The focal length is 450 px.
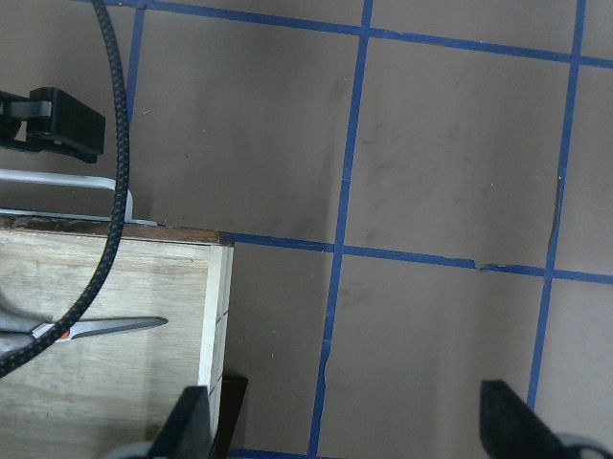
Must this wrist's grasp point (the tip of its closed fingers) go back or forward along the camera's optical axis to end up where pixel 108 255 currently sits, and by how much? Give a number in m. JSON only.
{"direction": "forward", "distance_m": 0.116}

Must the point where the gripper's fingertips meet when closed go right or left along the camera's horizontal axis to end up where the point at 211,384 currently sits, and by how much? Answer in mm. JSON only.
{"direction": "left", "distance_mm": 83}

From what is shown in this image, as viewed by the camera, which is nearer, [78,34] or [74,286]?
[74,286]

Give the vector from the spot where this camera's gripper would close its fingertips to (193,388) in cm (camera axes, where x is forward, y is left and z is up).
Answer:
(-2.0, 4.8, 0.8)

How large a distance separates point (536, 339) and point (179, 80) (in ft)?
1.602

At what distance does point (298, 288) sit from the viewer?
490mm

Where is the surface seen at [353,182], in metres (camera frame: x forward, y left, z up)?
(0.488, -0.050, 0.054)

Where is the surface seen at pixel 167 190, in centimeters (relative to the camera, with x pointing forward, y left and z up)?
(48.2, 15.3, 4.4)

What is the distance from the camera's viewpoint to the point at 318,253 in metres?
0.489

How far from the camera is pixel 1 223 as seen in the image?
1.040 ft

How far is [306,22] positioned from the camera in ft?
1.578

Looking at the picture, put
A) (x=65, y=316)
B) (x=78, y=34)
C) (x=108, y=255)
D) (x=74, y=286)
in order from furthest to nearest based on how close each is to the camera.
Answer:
(x=78, y=34) → (x=74, y=286) → (x=108, y=255) → (x=65, y=316)

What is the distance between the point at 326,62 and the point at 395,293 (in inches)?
10.39

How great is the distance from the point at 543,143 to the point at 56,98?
0.471 m

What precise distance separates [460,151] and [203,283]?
0.311 m

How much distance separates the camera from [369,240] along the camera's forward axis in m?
0.491

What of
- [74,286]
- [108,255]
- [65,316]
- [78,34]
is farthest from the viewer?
[78,34]

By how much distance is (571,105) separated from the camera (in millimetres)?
493

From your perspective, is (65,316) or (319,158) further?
(319,158)

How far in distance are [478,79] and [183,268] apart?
371 millimetres

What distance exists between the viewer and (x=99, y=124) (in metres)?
0.314

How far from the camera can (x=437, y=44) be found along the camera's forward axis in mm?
486

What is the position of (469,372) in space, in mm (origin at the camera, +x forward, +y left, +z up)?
(499, -181, -159)

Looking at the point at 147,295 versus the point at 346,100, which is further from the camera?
the point at 346,100

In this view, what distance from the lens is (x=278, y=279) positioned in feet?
1.603

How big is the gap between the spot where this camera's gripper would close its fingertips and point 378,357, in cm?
35.1

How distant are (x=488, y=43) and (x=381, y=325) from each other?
0.333 metres
